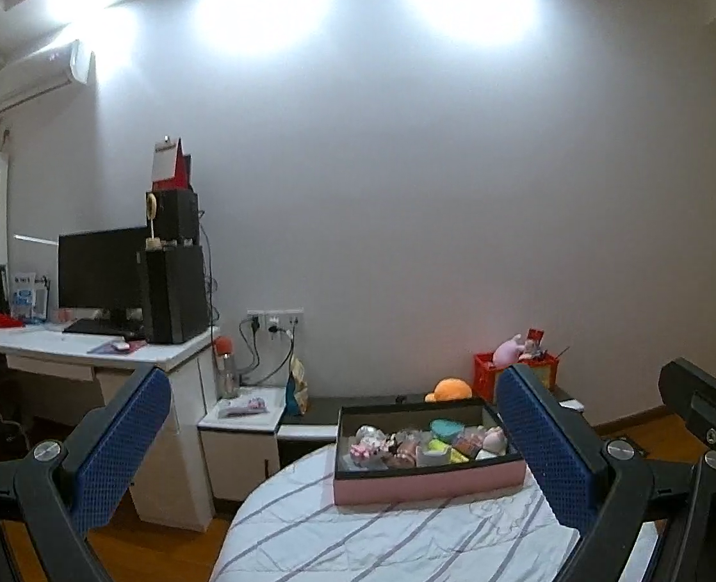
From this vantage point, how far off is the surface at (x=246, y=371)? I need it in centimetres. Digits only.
168.8
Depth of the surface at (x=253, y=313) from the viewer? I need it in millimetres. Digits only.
1676
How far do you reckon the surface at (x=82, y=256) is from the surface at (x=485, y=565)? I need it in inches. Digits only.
73.5
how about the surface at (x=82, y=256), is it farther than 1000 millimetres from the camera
yes
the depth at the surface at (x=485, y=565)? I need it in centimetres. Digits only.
35.6
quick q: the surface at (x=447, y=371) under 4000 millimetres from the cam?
yes
